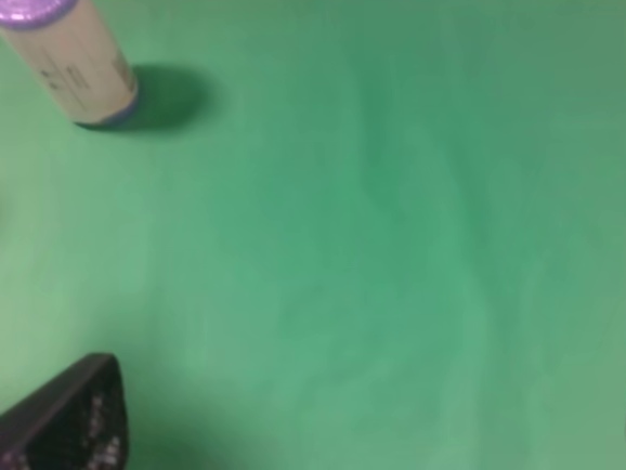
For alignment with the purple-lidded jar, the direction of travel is left.
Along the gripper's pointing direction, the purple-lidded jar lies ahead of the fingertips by 34 centimetres.
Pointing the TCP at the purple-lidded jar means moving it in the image up.
